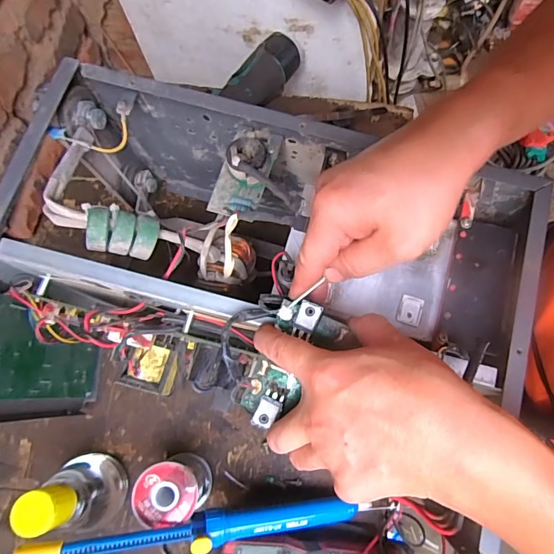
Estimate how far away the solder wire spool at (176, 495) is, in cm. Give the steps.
Edges: (131, 491), (210, 491)
Actual size ≈ 8.5 cm
Apparent size = 210 - 131 = 79 px
Focal length ≈ 410 px
Distance = focal length × actual size / apparent size = 410 × 8.5 / 79 = 44.1 cm
